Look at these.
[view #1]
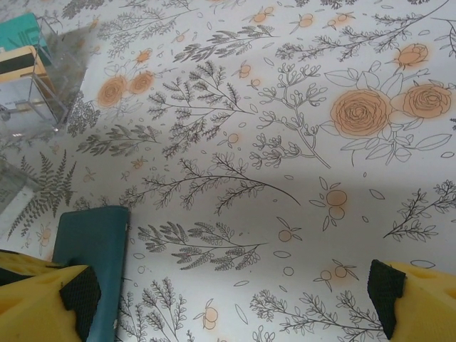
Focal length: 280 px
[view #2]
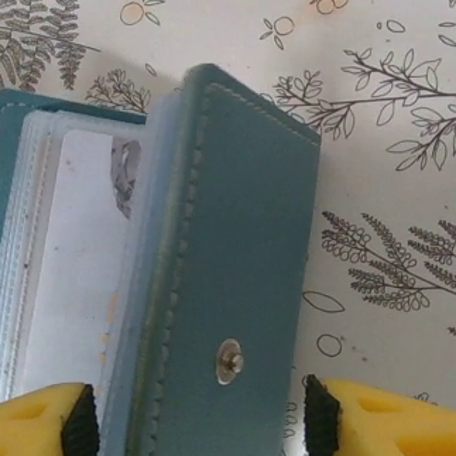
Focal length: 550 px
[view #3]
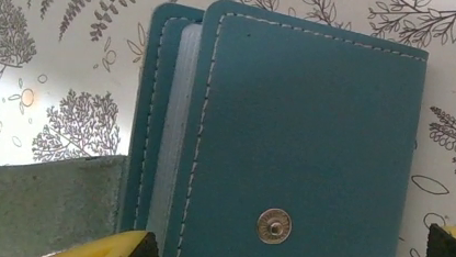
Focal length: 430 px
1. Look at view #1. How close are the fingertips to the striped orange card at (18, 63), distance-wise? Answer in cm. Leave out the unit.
36.5
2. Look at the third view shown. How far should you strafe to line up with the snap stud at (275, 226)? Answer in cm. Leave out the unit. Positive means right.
-0.4
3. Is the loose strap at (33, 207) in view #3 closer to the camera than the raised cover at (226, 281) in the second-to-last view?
Yes
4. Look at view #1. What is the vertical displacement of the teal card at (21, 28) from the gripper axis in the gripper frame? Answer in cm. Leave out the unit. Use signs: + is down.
-8.6
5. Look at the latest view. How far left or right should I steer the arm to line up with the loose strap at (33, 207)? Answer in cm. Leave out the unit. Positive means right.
-4.9
